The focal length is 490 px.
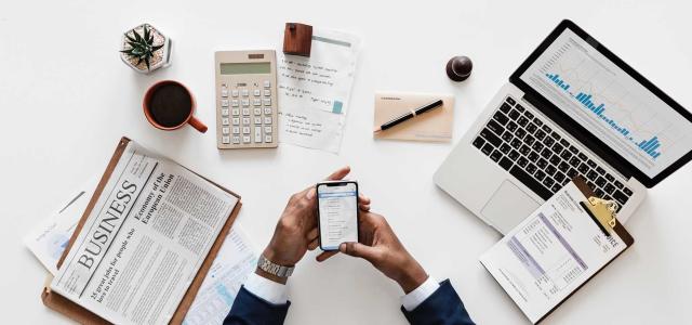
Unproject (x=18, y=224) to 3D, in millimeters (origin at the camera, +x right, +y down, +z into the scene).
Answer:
(-670, 127, 1003)

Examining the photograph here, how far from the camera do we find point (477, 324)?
100 centimetres

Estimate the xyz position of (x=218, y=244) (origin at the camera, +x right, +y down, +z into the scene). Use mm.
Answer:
(-262, 168, 1009)

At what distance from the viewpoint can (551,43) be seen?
885 mm

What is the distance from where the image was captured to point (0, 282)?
1.00 metres

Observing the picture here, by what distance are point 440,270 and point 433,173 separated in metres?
0.20

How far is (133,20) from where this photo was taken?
3.31ft

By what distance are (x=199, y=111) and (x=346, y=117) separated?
0.99 ft

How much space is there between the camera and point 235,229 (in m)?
1.01

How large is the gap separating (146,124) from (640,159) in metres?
0.98

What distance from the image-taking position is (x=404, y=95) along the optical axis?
3.30 ft

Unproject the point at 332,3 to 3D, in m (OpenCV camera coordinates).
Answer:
(-0.03, -0.33, 1.01)

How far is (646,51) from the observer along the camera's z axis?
100 cm

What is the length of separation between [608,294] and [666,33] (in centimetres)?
55

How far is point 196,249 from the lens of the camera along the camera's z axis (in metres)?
1.00

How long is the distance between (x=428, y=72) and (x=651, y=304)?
0.66 meters

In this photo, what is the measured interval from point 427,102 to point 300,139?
0.90 feet

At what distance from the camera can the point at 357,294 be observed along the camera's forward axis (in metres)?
1.00
